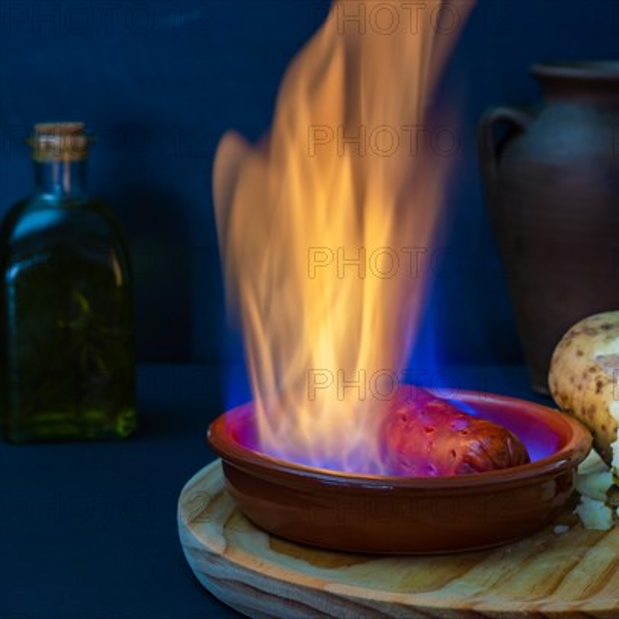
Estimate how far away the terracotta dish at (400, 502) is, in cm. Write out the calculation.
Edges: (223, 479), (591, 450)
Physical size ≈ 14.1 cm
Size in the image = sqrt((591 - 223)^2 + (479 - 450)^2) = 369 px
Focal length ≈ 2470 px
Depth = focal length * physical size / size in the image = 2470 * 14.1 / 369 = 94.4 cm
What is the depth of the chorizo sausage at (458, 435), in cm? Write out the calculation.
Edges: (381, 447), (525, 447)
Physical size ≈ 5.7 cm
Size in the image = 525 - 381 = 144 px
Depth = focal length * physical size / size in the image = 2470 * 5.7 / 144 = 97.8 cm
